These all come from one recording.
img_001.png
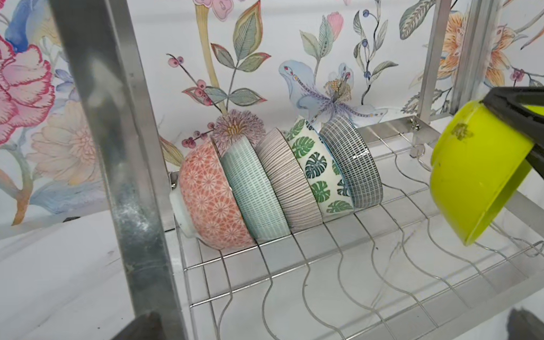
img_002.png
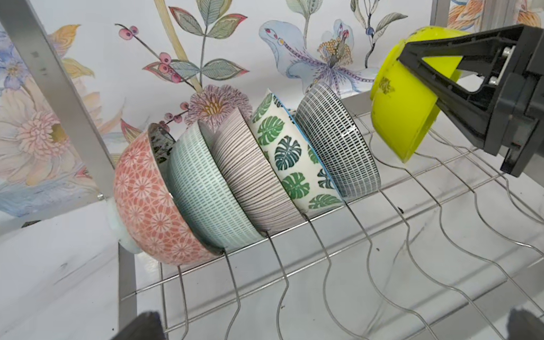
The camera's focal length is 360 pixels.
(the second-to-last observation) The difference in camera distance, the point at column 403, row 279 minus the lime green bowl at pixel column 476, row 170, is nineteen centimetres.
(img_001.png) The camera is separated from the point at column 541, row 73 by fifty-three centimetres.
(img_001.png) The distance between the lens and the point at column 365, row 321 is thirty-six centimetres.
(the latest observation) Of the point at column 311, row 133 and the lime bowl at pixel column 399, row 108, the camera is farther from the point at column 311, row 133.
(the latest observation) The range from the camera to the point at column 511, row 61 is eighteen centimetres.
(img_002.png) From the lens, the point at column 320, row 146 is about thirty centimetres away.
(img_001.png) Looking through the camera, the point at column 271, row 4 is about fifty-one centimetres away.
